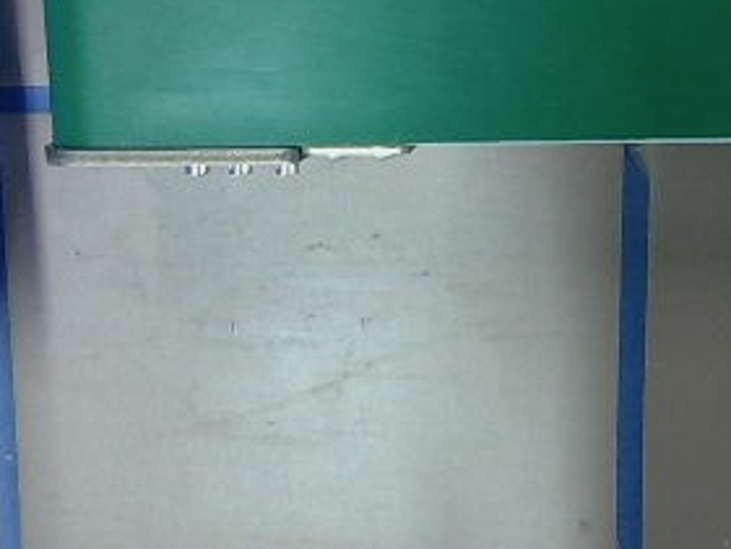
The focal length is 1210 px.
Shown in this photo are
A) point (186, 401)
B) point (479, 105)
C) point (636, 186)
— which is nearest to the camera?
point (479, 105)

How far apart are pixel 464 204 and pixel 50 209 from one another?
155 mm

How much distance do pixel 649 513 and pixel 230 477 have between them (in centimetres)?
16.2

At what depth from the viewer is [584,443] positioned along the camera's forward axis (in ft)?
1.52

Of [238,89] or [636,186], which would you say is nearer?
[238,89]

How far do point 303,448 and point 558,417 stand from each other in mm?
99

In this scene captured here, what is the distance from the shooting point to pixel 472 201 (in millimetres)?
448

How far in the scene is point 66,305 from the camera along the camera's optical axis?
1.580ft

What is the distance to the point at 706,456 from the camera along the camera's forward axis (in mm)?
456

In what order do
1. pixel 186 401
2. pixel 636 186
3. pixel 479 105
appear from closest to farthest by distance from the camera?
pixel 479 105
pixel 636 186
pixel 186 401

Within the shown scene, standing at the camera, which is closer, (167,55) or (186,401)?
(167,55)

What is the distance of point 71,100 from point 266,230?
9.8 centimetres

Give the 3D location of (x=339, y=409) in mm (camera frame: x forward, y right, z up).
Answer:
(475, -9, -51)

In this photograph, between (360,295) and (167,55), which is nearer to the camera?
(167,55)

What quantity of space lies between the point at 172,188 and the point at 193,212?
0.45 inches

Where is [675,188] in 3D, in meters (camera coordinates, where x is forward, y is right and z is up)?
(0.434, 0.113, 0.031)

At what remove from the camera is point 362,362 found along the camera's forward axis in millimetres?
469

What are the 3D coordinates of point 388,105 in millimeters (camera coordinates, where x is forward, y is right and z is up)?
(374, 7, 52)

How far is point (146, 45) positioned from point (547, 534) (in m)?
0.24

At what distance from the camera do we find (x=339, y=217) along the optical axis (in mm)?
457

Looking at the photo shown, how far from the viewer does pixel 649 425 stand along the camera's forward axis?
0.46m

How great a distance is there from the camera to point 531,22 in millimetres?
362

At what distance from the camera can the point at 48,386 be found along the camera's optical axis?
491 millimetres
